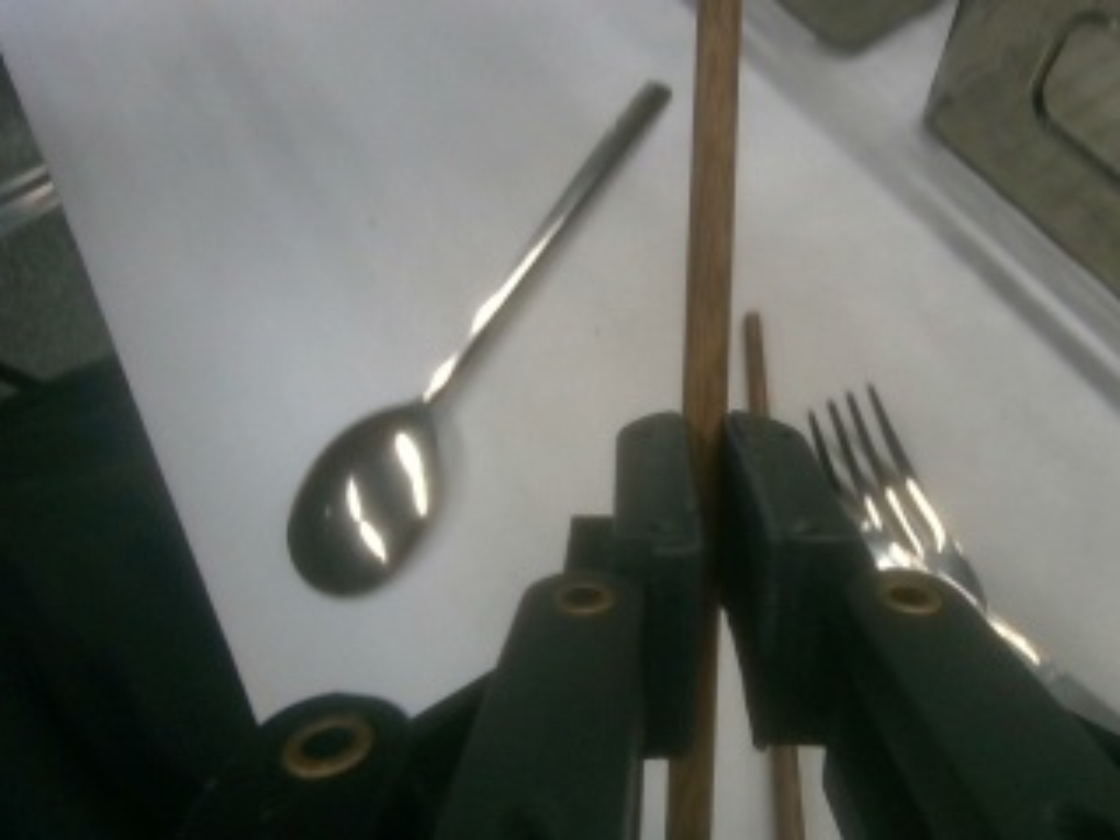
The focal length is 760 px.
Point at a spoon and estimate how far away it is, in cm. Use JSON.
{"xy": [365, 505], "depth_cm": 19.7}
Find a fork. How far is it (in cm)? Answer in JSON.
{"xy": [880, 495], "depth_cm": 19.0}
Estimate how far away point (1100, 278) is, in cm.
20.6
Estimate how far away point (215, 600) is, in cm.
19.2
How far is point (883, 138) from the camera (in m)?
0.234
